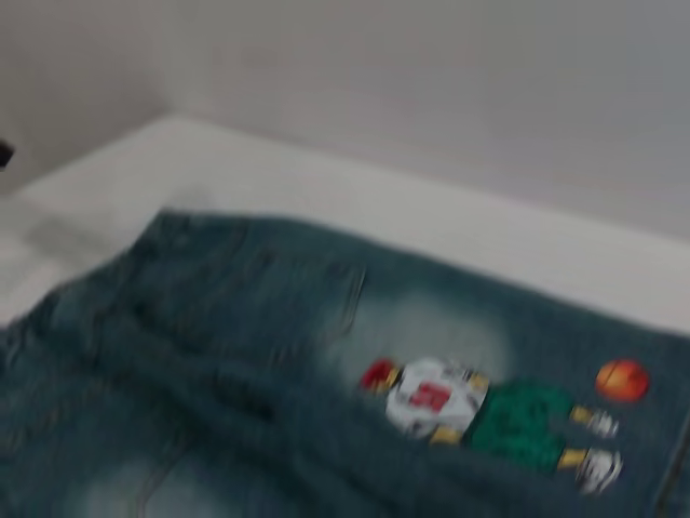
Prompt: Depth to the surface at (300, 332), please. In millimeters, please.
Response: 538

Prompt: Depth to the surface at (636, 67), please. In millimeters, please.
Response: 484

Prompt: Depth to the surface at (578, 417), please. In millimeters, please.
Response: 410

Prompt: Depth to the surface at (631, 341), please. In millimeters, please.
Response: 450

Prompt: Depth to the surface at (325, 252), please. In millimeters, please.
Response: 629

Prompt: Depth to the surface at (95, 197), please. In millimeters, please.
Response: 864

